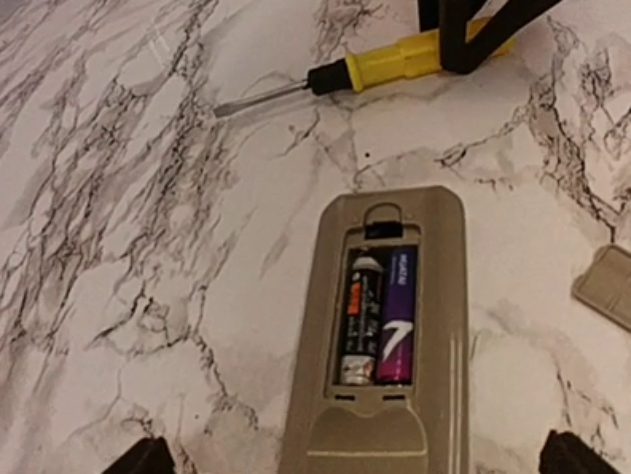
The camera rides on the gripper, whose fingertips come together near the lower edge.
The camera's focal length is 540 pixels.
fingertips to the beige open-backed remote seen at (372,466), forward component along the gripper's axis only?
approx. 15 mm

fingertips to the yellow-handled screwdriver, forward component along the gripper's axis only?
approx. 183 mm

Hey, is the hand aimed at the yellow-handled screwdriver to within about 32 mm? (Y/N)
N

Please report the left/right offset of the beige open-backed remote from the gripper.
4 mm to the right

